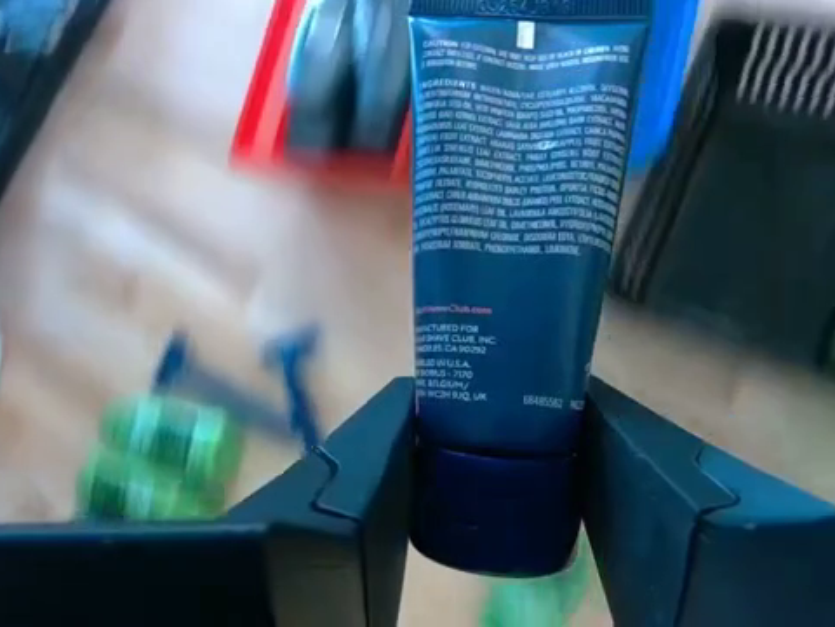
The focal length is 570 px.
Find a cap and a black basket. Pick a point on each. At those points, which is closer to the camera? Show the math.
Cap: pixel (494, 504), depth ≈ 8.7 cm
Black basket: pixel (769, 249), depth ≈ 28.2 cm
Compare the depths: 8.7 < 28.2
Closer: cap
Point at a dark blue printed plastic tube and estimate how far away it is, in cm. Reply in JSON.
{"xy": [526, 63], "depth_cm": 8.1}
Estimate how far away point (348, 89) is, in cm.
31.6
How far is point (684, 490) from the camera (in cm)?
6.4
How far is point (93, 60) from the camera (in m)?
0.478
